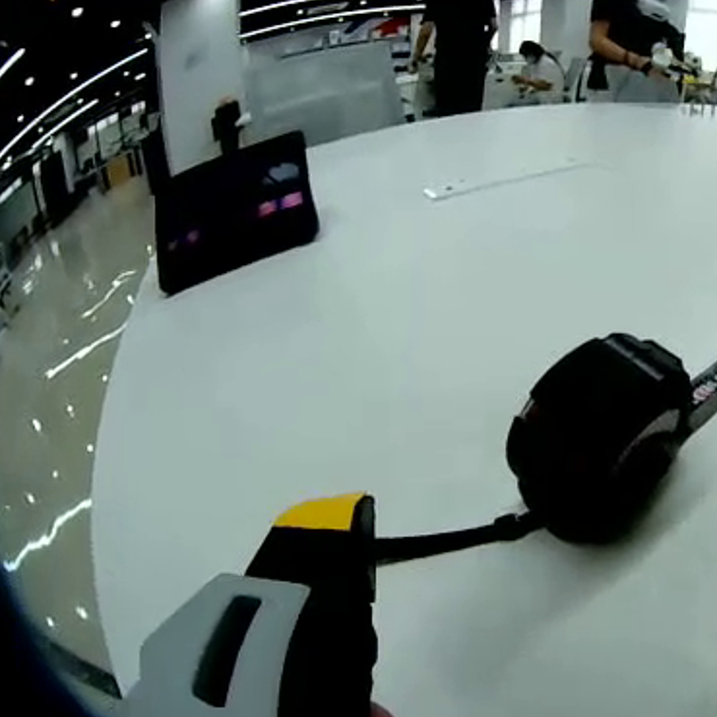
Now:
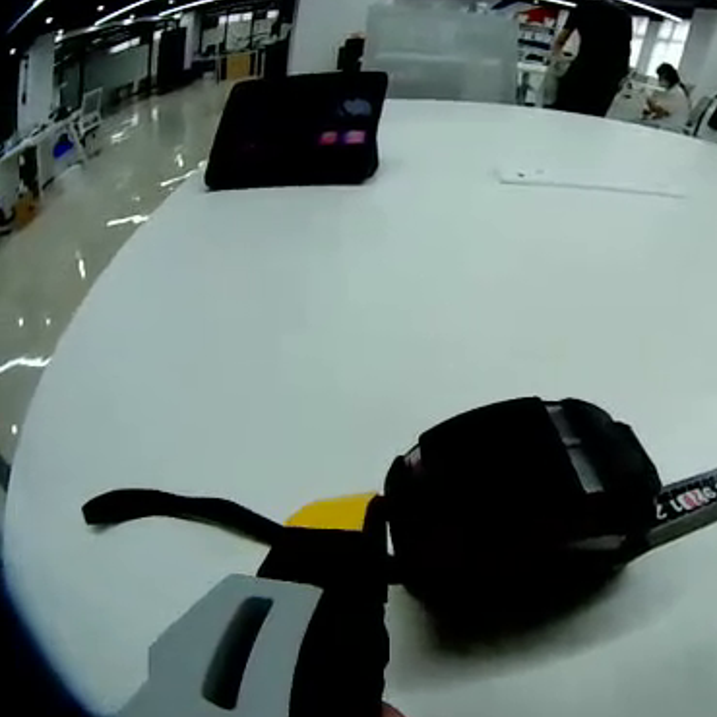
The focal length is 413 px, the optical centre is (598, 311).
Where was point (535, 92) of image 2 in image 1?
[411, 102]
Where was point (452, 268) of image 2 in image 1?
[434, 286]
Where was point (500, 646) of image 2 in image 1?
[621, 545]
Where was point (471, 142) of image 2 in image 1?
[387, 171]
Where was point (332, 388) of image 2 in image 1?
[390, 416]
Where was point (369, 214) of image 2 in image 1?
[332, 267]
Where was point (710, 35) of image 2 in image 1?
out of view
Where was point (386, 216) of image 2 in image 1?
[351, 261]
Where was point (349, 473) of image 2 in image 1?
[443, 473]
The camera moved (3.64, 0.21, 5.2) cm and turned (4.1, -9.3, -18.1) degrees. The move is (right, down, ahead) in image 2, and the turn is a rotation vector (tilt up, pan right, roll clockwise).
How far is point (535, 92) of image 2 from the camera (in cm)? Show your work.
In image 1: (411, 102)
Lens distortion: too large to triangulate
Depth by eye ~ 278.0 cm
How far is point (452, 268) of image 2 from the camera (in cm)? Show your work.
In image 1: (434, 286)
Lens distortion: too large to triangulate
Depth by eye ~ 30.1 cm
